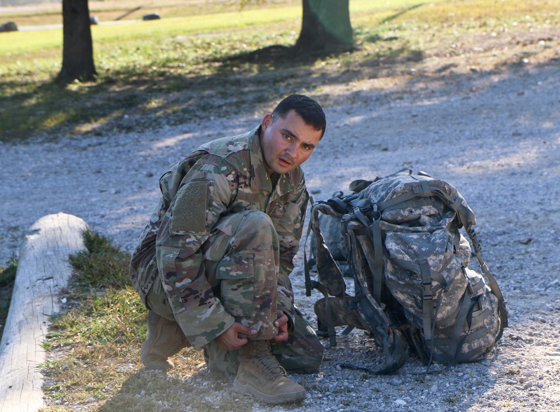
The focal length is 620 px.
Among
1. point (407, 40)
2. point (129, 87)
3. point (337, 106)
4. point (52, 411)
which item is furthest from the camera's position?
point (407, 40)

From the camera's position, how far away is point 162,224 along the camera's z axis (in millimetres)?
2811

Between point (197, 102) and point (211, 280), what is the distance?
7.81m

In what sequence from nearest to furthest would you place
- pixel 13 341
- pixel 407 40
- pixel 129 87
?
1. pixel 13 341
2. pixel 129 87
3. pixel 407 40

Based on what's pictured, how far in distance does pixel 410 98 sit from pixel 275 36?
30.6 ft

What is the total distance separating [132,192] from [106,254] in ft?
6.82

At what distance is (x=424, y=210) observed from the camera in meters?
3.02

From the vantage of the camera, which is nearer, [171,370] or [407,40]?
[171,370]

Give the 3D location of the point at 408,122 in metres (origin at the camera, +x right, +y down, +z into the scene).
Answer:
(1.71, -1.11, 8.19)

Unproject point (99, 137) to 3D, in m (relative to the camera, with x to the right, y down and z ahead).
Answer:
(-2.56, -0.97, 8.75)

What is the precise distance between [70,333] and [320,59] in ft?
35.5

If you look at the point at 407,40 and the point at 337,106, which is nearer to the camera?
the point at 337,106

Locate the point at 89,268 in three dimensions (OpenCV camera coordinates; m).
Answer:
(-1.30, 0.43, 4.21)

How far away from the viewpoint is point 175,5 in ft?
140

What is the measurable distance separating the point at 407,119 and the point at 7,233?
5.20m

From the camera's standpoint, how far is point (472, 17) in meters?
17.6

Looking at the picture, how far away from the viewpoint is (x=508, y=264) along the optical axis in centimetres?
424

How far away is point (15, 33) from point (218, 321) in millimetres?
30742

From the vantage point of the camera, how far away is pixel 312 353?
3045 mm

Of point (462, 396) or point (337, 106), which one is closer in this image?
point (462, 396)

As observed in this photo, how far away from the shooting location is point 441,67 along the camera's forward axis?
1128cm

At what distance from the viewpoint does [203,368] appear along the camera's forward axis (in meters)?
3.12

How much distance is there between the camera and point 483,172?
19.9 ft
